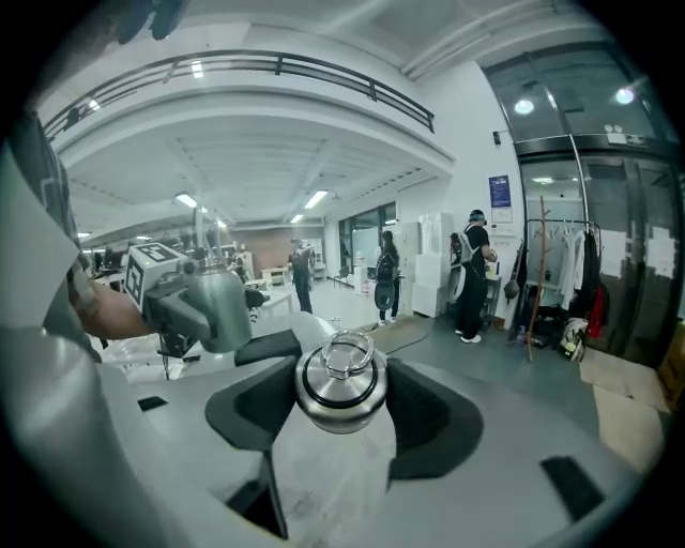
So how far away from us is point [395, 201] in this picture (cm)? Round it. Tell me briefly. About 370 centimeters from the camera.
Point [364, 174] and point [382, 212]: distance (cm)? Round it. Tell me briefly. approx 149 centimeters
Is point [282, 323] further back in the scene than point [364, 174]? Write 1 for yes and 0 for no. 0
